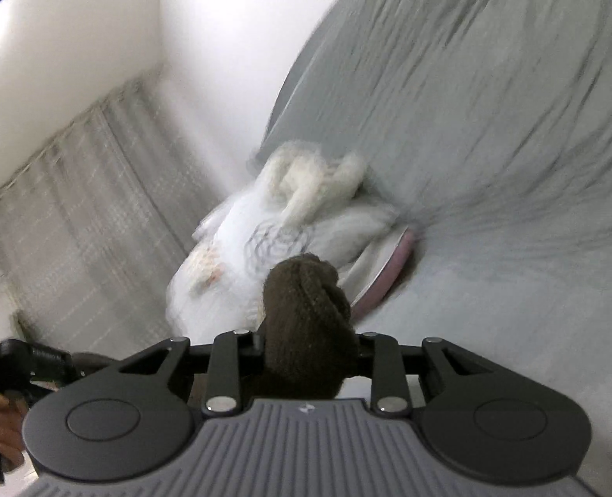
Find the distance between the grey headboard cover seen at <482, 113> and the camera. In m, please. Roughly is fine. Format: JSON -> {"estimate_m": 0.39}
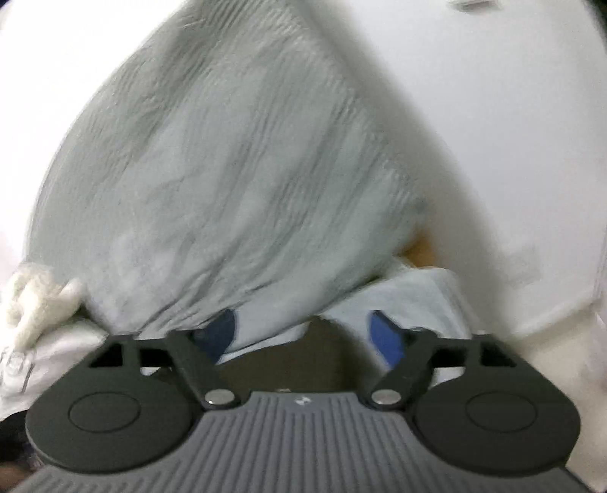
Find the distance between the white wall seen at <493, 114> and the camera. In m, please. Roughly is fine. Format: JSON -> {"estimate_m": 0.27}
